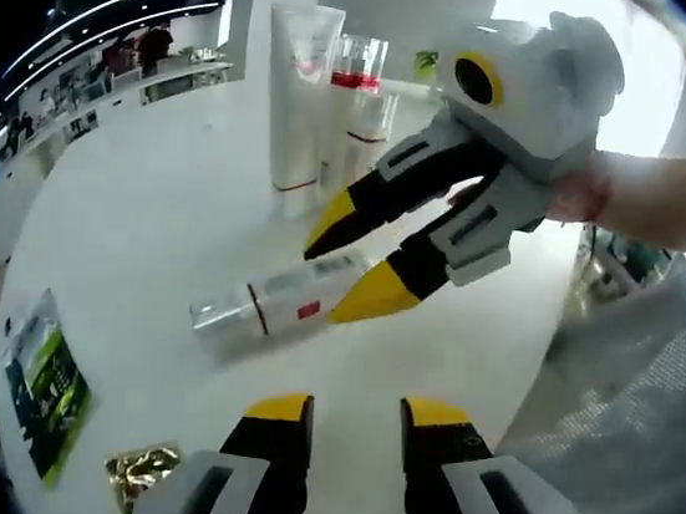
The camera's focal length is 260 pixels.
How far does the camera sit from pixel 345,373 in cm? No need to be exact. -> About 15cm
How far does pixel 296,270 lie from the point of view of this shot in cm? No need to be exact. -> About 16cm
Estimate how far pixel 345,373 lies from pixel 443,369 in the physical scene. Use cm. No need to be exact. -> About 7cm
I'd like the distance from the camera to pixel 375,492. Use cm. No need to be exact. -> About 10cm
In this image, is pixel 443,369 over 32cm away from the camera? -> No
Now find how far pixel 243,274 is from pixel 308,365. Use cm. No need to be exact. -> About 9cm
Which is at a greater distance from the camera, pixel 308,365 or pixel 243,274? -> Pixel 243,274
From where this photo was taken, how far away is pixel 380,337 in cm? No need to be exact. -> About 17cm
